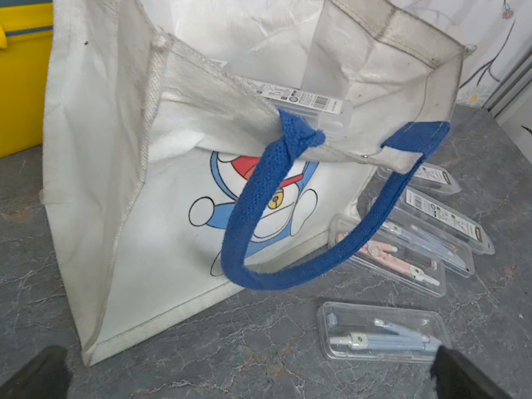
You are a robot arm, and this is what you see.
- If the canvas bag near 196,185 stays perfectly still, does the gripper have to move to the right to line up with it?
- nope
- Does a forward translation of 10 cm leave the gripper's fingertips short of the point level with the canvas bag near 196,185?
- yep
